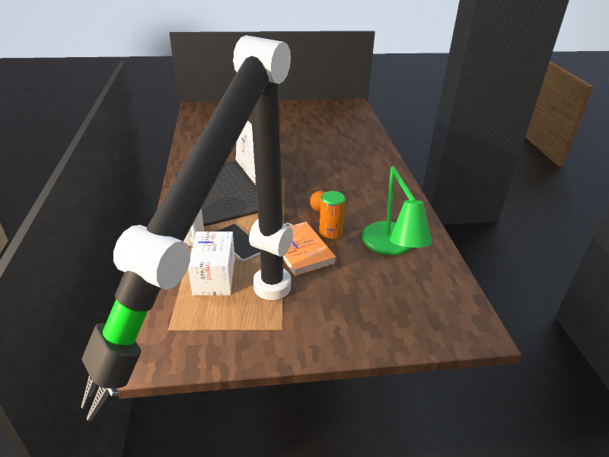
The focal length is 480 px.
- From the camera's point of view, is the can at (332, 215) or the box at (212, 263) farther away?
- The can
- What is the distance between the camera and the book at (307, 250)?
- ~1.25 m
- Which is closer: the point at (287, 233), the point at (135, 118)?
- The point at (287, 233)
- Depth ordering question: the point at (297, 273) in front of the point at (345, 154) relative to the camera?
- Yes
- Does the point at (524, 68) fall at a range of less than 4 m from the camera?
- Yes
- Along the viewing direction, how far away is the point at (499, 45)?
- ~2.22 m
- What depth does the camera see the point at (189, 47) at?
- ~1.98 m
